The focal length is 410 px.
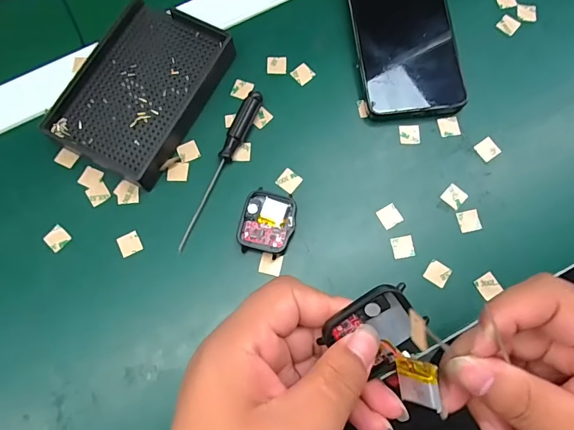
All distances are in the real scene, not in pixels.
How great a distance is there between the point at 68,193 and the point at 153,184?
0.065 metres

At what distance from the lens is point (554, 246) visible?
0.294 m

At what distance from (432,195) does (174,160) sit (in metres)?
0.199

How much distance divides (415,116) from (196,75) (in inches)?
6.91

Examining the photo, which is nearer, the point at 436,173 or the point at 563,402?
the point at 563,402

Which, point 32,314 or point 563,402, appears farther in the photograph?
point 32,314

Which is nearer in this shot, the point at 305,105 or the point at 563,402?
the point at 563,402

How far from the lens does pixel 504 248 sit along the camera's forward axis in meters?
0.297

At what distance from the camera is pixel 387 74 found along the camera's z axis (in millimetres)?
325

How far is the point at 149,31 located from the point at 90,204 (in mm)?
147

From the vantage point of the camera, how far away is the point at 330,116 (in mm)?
326

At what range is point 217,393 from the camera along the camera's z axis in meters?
0.163

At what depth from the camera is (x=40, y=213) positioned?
1.020 ft

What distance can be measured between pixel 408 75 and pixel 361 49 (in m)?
0.043

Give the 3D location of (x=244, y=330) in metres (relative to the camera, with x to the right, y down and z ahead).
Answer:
(-0.018, 0.050, 0.178)

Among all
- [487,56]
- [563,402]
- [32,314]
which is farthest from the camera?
[487,56]

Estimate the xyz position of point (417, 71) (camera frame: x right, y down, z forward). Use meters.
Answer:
(0.103, -0.113, 0.324)

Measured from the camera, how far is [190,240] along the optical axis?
30.2cm

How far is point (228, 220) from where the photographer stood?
302 mm

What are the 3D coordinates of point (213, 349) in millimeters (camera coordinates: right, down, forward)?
(-32, 58, 178)

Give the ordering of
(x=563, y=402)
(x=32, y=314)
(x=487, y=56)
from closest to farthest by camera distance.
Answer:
1. (x=563, y=402)
2. (x=32, y=314)
3. (x=487, y=56)

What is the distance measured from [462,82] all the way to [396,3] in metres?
0.087

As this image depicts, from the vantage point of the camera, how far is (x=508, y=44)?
34.0 cm
